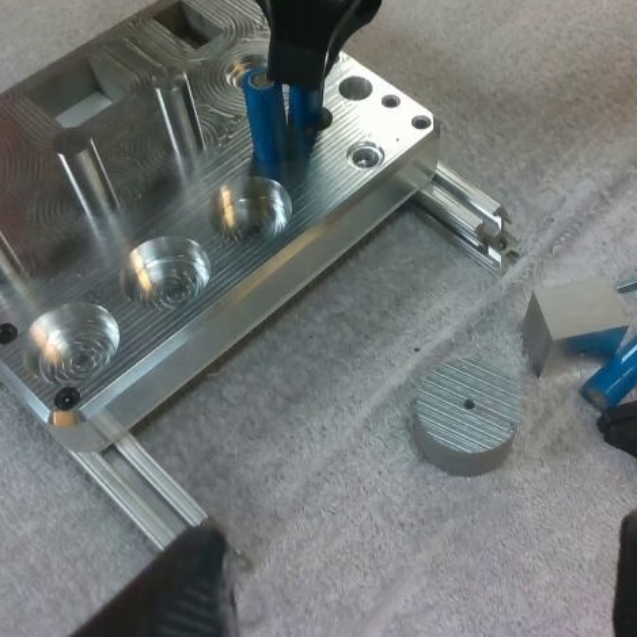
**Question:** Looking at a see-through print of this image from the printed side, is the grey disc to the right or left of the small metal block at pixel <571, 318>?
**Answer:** left

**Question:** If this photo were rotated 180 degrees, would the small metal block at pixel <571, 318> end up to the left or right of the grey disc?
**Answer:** left

